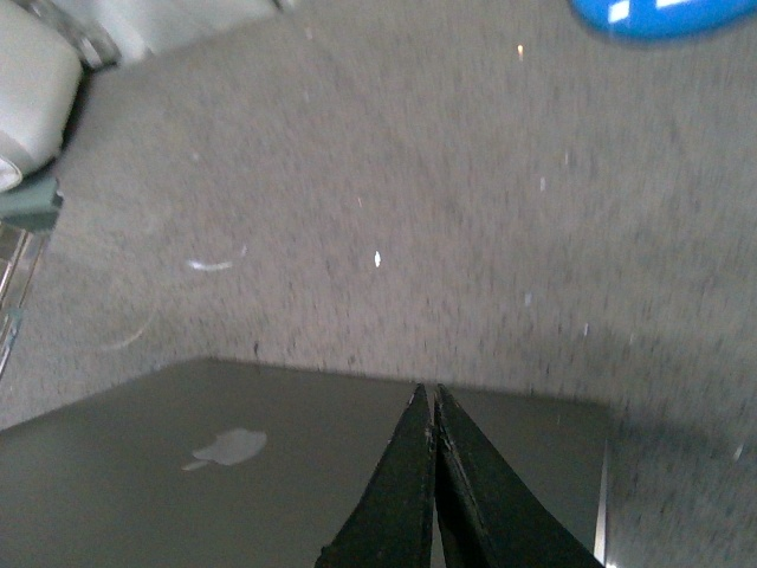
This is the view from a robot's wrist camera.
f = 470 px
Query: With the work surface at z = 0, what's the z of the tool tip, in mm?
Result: 180 millimeters
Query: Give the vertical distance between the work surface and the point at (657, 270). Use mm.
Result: 0 millimeters
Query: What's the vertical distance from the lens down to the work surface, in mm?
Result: 275 millimeters
